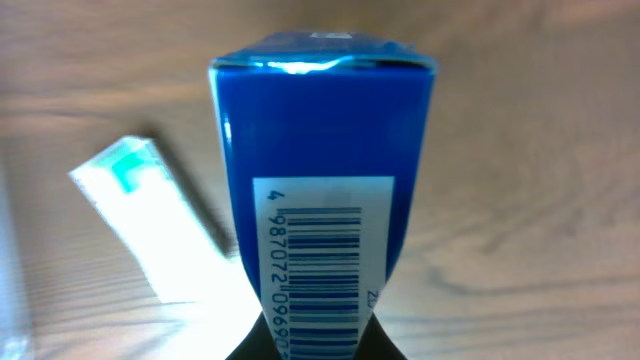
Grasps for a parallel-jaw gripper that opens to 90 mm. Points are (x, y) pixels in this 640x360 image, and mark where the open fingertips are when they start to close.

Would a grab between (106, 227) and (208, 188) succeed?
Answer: Yes

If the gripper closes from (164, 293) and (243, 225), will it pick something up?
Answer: No

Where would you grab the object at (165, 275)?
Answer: [[121, 241], [207, 194]]

